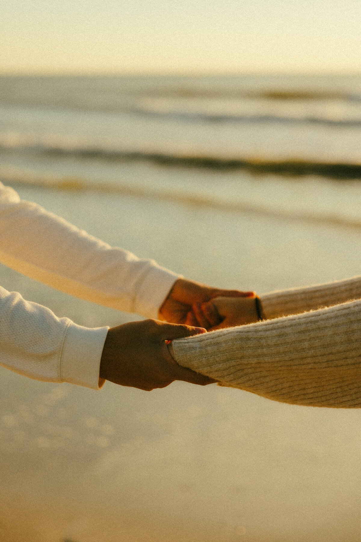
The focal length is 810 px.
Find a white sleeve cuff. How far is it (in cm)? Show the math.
Pixel: (83, 355)
Edge pixels: (79, 385), (85, 327)
Size in pixels = √((85 - 79)² + (385 - 327)²) = 58 px
True size ≈ 8.6 cm
Depth = focal length × true size / size in pixels = 810 × 8.6 / 58 = 120.1 cm
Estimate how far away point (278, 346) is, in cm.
118.3
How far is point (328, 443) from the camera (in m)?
1.621
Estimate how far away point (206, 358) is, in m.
1.222
